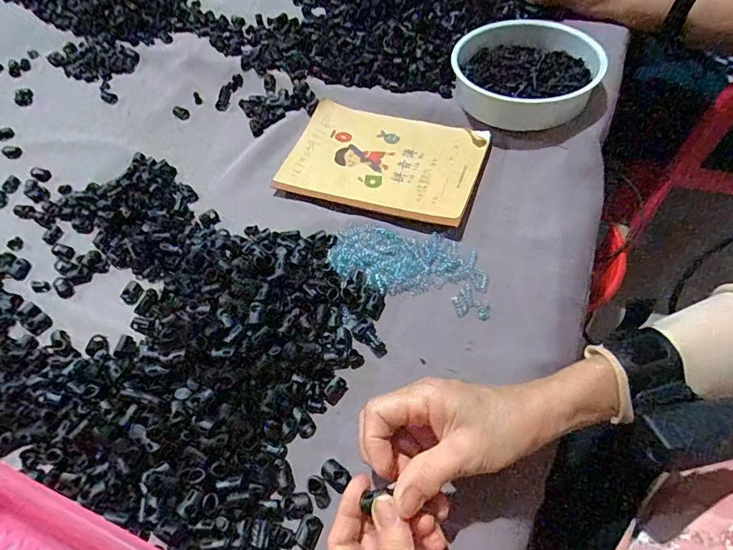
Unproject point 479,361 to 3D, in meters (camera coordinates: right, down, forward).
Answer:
(0.093, 0.071, 0.380)

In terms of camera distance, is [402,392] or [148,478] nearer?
[402,392]

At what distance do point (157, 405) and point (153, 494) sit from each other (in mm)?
61

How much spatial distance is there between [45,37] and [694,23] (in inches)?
36.50

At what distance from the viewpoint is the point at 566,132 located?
0.51m

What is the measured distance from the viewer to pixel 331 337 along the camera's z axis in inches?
15.53

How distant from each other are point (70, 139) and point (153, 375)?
40.7cm

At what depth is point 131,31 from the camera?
0.68 metres

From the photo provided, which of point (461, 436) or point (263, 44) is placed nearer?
point (461, 436)

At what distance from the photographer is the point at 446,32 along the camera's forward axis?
0.58 meters

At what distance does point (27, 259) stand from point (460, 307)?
440 mm

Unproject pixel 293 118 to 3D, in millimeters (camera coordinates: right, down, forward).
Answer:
(-91, -194, 574)

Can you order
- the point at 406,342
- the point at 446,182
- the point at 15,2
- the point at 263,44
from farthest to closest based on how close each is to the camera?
1. the point at 15,2
2. the point at 263,44
3. the point at 446,182
4. the point at 406,342

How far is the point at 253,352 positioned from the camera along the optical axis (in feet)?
1.18

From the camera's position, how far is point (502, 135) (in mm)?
511

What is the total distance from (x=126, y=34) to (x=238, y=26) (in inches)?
6.58

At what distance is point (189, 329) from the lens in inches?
14.61

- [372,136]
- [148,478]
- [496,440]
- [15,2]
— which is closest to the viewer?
[496,440]

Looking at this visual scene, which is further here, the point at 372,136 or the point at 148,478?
the point at 372,136

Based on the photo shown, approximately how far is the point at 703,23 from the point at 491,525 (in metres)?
0.65

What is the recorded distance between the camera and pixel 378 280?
424 mm

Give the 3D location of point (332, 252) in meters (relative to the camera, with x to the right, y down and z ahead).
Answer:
(-0.033, -0.022, 0.447)

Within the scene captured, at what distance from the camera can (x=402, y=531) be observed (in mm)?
264
